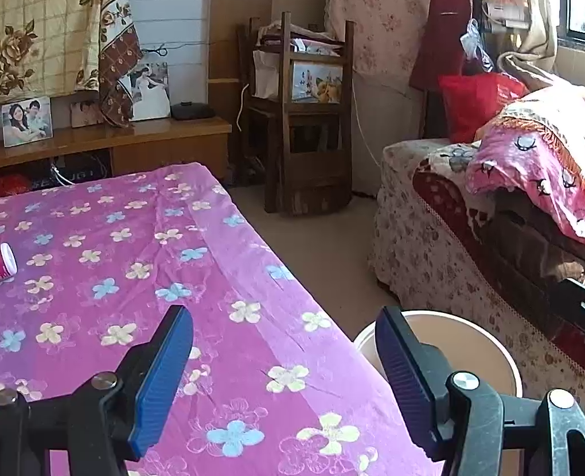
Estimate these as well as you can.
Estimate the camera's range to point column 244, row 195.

6.0 feet.

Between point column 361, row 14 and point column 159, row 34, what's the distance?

That's roughly 3.3 feet.

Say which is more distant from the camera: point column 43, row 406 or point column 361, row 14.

Point column 361, row 14 is the more distant one.

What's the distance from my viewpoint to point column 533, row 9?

It's 3.4 feet away.

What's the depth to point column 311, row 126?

Somewhere near 5.3 feet.

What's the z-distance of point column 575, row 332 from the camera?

It's about 1.6 feet away.

